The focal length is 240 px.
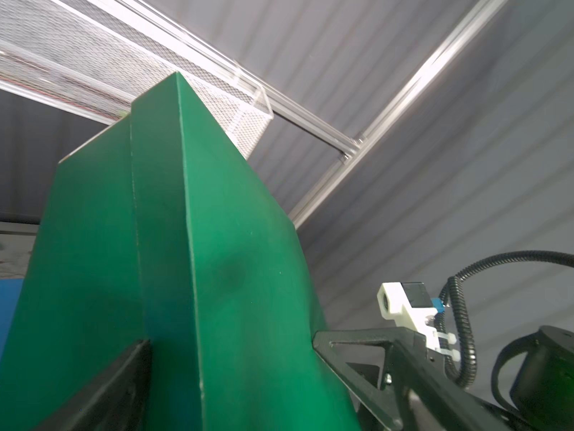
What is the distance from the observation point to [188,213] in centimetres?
9.3

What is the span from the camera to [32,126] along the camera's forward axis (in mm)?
366

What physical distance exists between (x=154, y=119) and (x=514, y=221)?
63.0 centimetres

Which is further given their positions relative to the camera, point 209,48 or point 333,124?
point 333,124

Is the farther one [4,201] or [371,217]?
[371,217]

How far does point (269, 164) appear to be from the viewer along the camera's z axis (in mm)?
643

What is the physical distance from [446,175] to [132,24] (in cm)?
64.8

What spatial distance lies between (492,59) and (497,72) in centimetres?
2.9

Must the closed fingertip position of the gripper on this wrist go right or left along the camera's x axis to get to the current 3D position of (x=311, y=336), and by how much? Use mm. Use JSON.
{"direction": "right", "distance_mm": 29}

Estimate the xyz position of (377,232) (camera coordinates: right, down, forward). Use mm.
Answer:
(242, 44, 678)

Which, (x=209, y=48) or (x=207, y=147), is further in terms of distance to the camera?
(x=209, y=48)

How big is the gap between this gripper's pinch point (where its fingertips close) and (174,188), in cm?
7.3

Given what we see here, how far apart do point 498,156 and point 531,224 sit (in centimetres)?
13.6

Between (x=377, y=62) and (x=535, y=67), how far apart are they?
27.9cm

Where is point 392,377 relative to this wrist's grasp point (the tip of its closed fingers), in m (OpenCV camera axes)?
(0.048, 0.008, 0.001)

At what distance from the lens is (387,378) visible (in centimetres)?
20.5

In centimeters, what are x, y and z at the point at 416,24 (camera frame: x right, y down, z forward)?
(26.0, -36.3, 51.2)

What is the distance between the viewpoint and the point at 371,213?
2.270 ft

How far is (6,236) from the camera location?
427 millimetres

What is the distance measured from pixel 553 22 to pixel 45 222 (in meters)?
0.79

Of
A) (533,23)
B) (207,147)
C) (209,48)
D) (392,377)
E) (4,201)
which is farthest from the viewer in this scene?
(533,23)

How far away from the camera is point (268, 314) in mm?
147

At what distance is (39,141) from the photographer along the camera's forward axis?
0.39m

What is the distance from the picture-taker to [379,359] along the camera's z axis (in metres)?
0.22

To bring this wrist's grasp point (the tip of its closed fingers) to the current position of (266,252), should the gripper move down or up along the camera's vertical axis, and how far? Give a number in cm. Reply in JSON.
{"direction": "up", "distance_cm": 2.3}

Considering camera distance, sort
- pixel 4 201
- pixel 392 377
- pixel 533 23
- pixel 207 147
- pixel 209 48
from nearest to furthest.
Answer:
pixel 392 377, pixel 207 147, pixel 209 48, pixel 4 201, pixel 533 23

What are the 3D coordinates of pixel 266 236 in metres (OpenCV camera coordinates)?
(-0.018, 0.017, 0.202)
